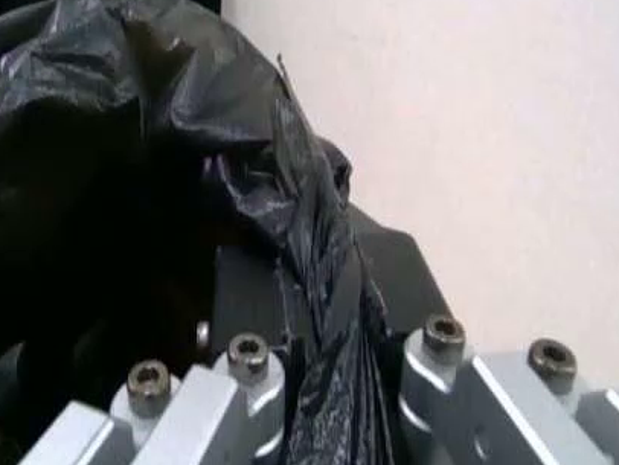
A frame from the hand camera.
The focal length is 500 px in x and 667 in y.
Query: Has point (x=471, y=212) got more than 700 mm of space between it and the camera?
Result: no
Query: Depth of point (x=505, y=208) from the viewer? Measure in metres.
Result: 0.398 m
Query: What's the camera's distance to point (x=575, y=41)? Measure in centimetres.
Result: 37.6 cm
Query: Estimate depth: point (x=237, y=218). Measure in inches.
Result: 4.1 in
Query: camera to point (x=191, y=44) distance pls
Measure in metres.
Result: 0.114 m
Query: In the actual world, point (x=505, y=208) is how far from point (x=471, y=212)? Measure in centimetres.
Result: 2.4 cm
